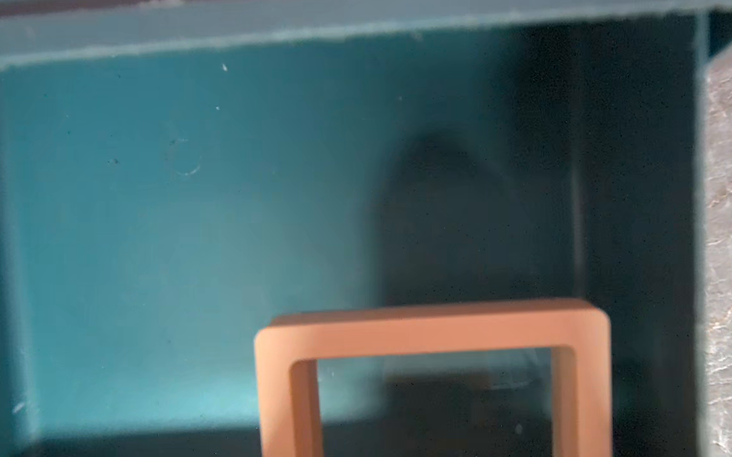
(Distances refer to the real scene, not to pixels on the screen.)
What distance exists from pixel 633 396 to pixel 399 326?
6.0 cm

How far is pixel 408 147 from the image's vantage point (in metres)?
0.131

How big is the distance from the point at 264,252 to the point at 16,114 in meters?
0.082

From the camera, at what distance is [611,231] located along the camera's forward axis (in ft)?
0.329

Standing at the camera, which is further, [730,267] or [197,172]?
[730,267]

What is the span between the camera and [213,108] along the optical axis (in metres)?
0.142

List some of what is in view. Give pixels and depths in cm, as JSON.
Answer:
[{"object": "pale beige brooch box", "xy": [431, 325], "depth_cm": 8.2}]

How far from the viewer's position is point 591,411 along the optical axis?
0.246 feet

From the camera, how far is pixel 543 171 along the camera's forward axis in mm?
122

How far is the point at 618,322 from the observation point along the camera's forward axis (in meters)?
0.098

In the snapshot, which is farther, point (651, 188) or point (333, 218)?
point (333, 218)

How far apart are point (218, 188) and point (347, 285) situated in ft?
0.156

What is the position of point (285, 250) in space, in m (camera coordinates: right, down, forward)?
(-0.023, 0.007, 0.138)

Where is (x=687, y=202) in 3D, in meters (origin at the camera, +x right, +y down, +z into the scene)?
(0.055, -0.004, 0.067)

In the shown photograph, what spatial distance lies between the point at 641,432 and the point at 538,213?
6.0 cm

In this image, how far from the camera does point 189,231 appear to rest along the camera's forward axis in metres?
0.143

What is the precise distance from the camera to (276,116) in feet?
0.456

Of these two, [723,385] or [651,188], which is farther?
[723,385]
